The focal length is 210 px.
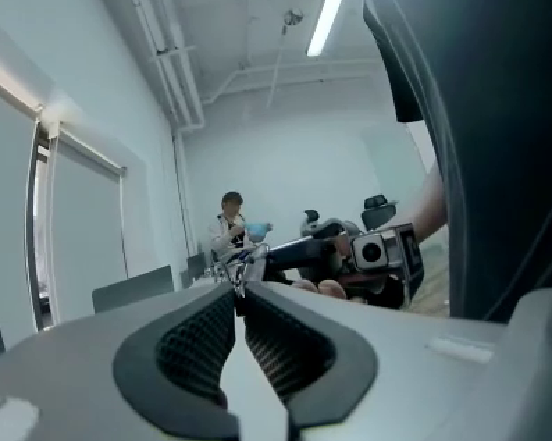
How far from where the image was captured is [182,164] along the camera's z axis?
238.2cm

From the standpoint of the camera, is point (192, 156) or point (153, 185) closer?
point (153, 185)

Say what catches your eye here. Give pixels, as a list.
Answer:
- glasses (241, 273)

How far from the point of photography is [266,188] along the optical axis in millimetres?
2637

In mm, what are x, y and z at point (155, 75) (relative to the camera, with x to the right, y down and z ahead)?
(-1167, -1404, 1528)

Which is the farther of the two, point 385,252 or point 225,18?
point 225,18

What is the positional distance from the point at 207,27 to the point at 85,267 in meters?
2.333

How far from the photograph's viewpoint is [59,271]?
58.4 centimetres

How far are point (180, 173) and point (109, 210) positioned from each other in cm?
144.4

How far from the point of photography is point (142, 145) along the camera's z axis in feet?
4.340

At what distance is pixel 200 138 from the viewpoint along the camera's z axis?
250.2cm

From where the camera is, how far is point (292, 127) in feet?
8.952

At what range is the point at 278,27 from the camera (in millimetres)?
1726

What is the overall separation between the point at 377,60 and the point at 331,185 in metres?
2.168

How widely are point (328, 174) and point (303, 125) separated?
77.0cm

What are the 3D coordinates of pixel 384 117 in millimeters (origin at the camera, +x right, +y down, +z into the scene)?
(1823, -1601, 3033)

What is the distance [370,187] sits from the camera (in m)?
2.914

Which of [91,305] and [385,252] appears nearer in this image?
[385,252]
